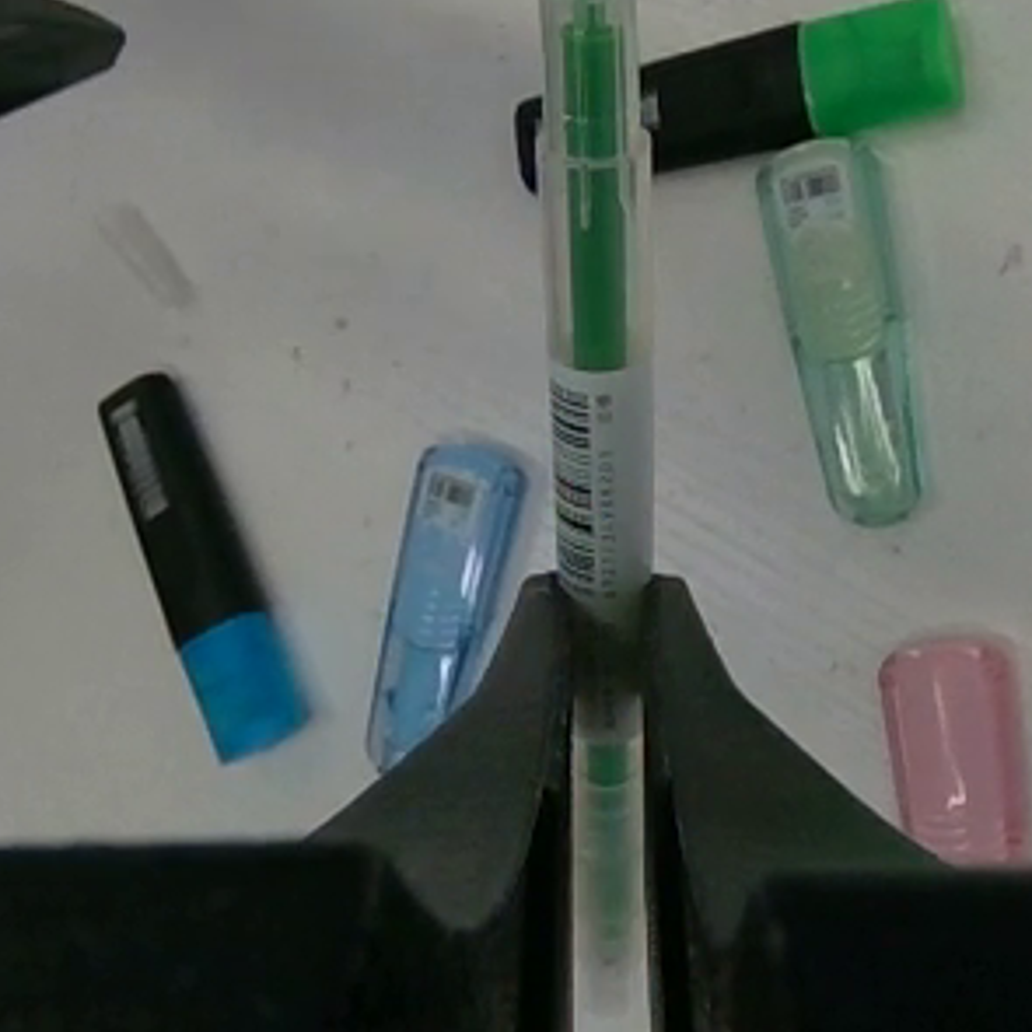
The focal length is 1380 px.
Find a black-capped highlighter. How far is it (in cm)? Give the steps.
Position in the image: (187, 529)
Edge pixels: (129, 385), (269, 748)
Size in the image = √((269 - 129)² + (748 - 385)²) = 389 px
Actual size ≈ 10.5 cm
Distance from the camera = focal length · actual size / size in the image = 1380 · 10.5 / 389 = 37.2 cm
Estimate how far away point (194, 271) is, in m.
0.380
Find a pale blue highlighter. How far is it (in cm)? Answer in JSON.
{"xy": [456, 543], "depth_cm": 33.2}
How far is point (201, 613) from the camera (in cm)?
35.5
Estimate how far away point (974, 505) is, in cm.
29.9
